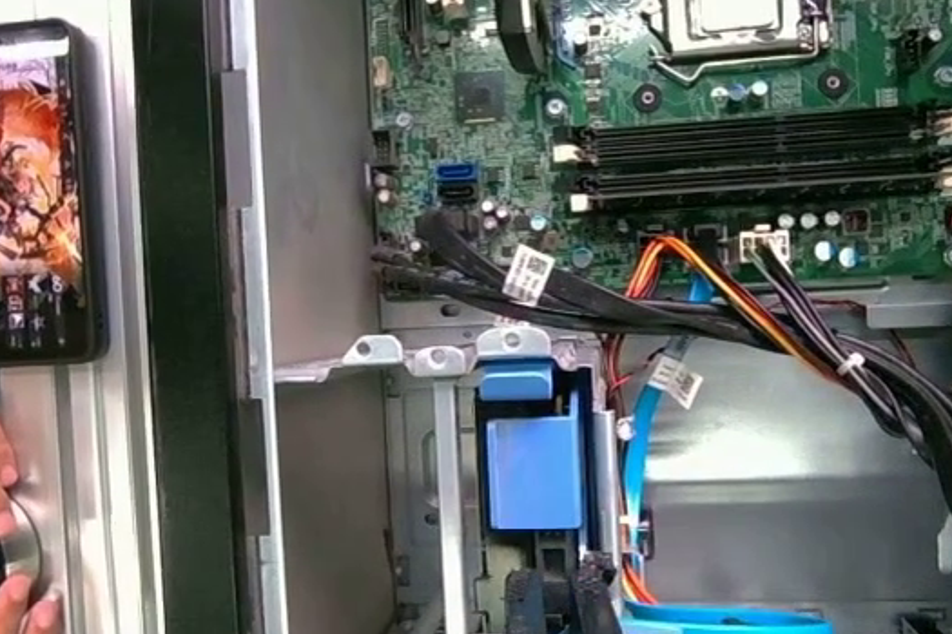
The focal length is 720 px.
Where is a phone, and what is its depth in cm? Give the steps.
Location: (15, 198)
Edges: (1, 25), (28, 363)
Apparent span = √((28 - 1)² + (363 - 25)²) = 339 px
Real span ≈ 16.6 cm
Distance = focal length × real span / apparent span = 720 × 16.6 / 339 = 35.3 cm
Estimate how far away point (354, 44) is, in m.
0.31
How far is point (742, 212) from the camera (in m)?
0.29
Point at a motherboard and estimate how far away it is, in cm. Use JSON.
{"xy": [717, 62], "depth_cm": 29.6}
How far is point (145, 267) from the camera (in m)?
0.16
